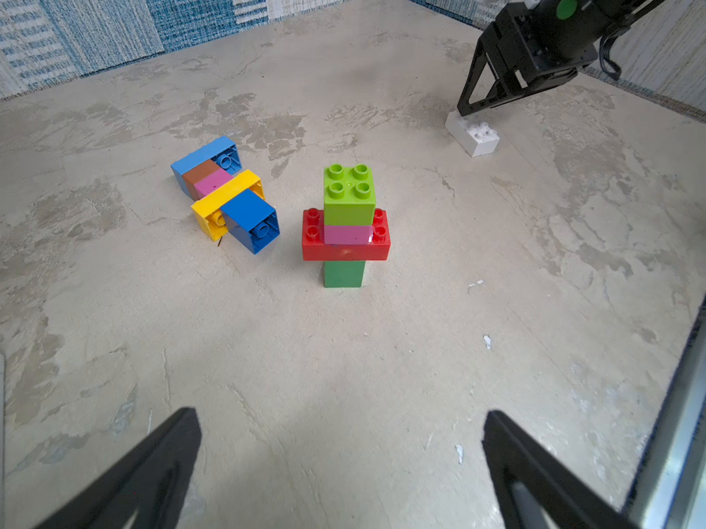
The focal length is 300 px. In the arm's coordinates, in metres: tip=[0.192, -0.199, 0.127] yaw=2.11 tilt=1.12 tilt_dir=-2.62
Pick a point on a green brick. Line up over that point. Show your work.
Green brick: at (344, 274)
Where the gripper would land: (339, 459)
Error right in the picture ≈ 0.002 m
Error up in the picture ≈ 0.115 m
Picture right, in the arm's axes = (cos(yaw), sin(yaw)) = (cos(2.11), sin(2.11)) = (-0.513, 0.858)
Picture up, in the arm's axes = (-sin(yaw), cos(yaw)) = (-0.858, -0.513)
Move = error right × picture right + error up × picture up = 0.002 × (-0.513, 0.858) + 0.115 × (-0.858, -0.513) = (-0.100, -0.057) m
Goal = tip + move = (0.192, -0.199) + (-0.100, -0.057) = (0.092, -0.256) m
Distance to move = √((-0.100)² + (-0.057)²) = 0.115 m
Lined up already (within 0.02 m)? 0.115 ≥ 0.02, so no
